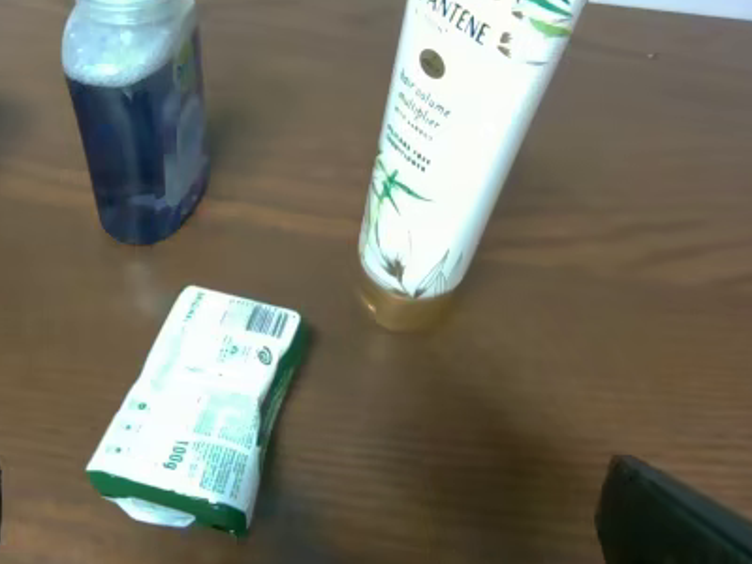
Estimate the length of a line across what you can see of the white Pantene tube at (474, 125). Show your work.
Actual span ≈ 4.7 cm
Opposite edges: (392, 88), (520, 146)
Apparent span = sqrt((520 - 392)^2 + (146 - 88)^2) = 141 px
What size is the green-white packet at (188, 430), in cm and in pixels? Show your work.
Actual span ≈ 8.8 cm
Opposite edges: (158, 524), (232, 295)
Apparent span = sqrt((232 - 158)^2 + (524 - 295)^2) = 241 px
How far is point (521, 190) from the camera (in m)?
0.351
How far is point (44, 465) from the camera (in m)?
0.225
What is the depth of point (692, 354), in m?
0.278
